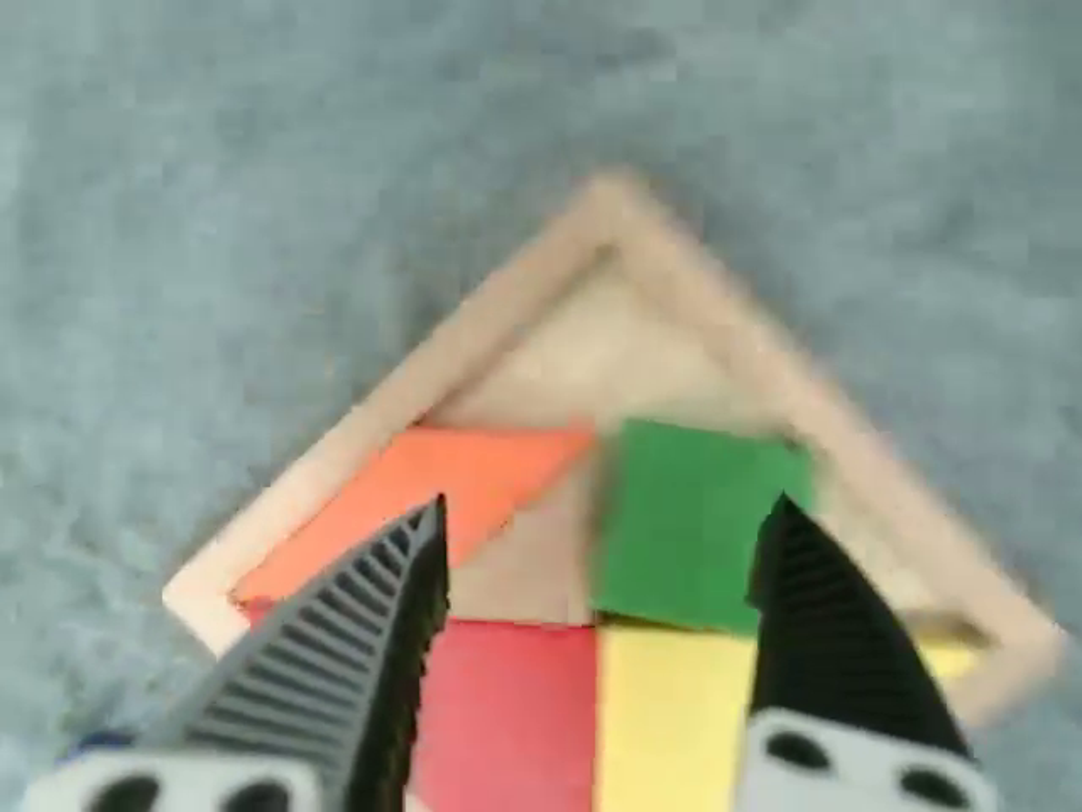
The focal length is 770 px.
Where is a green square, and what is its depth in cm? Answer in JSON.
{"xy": [694, 494], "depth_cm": 12.2}
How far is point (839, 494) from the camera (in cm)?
12.5
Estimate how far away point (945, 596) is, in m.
0.124
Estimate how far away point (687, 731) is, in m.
0.130
